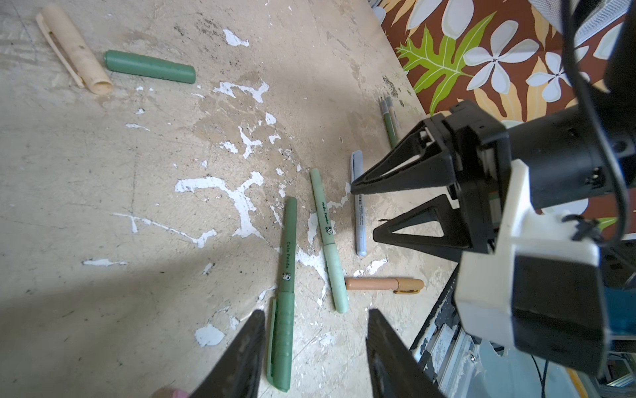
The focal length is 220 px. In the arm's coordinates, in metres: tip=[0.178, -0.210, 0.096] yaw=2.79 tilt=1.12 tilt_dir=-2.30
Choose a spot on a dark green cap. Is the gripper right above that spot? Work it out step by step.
Dark green cap: at (150, 67)
Where the gripper would land: (238, 330)
Error right in the image: about -0.102 m
Error up in the image: about 0.163 m
Image right, in the arm's axes = (cos(yaw), sin(yaw)) = (cos(2.79), sin(2.79)) = (-0.939, 0.344)
Image up, in the arm's axes = (-sin(yaw), cos(yaw)) = (-0.344, -0.939)
Move = error right * image right + error up * image up = -0.102 * (-0.939, 0.344) + 0.163 * (-0.344, -0.939) = (0.040, -0.188) m
Goal = tip + move = (0.178, -0.210) + (0.040, -0.188) = (0.218, -0.398) m
Distance to move = sqrt(0.040^2 + (-0.188)^2) = 0.192 m
Lined up (within 0.02 m)? 0.192 >= 0.02, so no
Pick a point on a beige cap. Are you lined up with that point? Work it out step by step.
Beige cap: at (73, 48)
Where the gripper would land: (238, 330)
Error right in the image: about -0.138 m
Error up in the image: about 0.145 m
Image right, in the arm's axes = (cos(yaw), sin(yaw)) = (cos(2.79), sin(2.79)) = (-0.939, 0.344)
Image up, in the arm's axes = (-sin(yaw), cos(yaw)) = (-0.344, -0.939)
Move = error right * image right + error up * image up = -0.138 * (-0.939, 0.344) + 0.145 * (-0.344, -0.939) = (0.080, -0.184) m
Goal = tip + move = (0.178, -0.210) + (0.080, -0.184) = (0.258, -0.394) m
Distance to move = sqrt(0.080^2 + (-0.184)^2) = 0.201 m
Lined up (within 0.02 m)? 0.201 >= 0.02, so no
